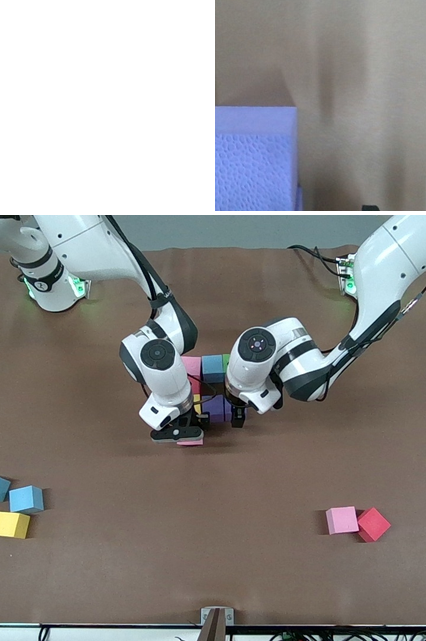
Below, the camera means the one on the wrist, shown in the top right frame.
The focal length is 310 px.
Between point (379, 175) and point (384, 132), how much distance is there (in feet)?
0.110

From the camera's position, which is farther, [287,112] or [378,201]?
[378,201]

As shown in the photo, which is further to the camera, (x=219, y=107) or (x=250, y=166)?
(x=219, y=107)

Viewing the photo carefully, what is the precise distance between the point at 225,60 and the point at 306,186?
4.37 inches

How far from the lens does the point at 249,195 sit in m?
0.168

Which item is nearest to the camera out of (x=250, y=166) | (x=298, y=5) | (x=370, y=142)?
(x=250, y=166)

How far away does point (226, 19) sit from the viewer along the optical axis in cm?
20.8

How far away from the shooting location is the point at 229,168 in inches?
6.48

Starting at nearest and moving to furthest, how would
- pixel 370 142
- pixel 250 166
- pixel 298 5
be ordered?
pixel 250 166, pixel 298 5, pixel 370 142

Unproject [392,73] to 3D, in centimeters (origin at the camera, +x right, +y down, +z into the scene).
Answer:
(4.8, -2.2, 21.8)

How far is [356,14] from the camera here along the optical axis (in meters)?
0.209

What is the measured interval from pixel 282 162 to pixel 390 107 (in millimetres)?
95

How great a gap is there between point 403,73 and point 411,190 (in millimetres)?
88

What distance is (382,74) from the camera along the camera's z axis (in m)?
0.219

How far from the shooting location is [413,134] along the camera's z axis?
22.9 cm

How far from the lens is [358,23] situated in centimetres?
21.0

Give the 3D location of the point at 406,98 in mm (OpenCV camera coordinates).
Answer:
(59, -4, 223)

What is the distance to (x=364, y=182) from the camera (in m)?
0.238

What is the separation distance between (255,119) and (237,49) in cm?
5.7

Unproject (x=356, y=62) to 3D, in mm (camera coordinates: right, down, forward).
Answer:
(24, -29, 216)

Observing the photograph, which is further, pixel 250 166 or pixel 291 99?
pixel 291 99

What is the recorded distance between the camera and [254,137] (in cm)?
16.0
